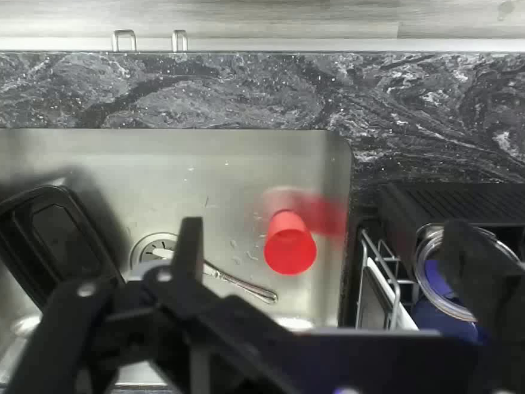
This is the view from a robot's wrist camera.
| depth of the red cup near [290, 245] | 63 centimeters. |
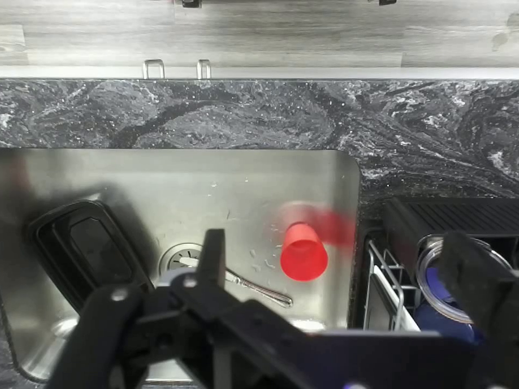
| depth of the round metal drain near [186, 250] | 73 centimeters. |
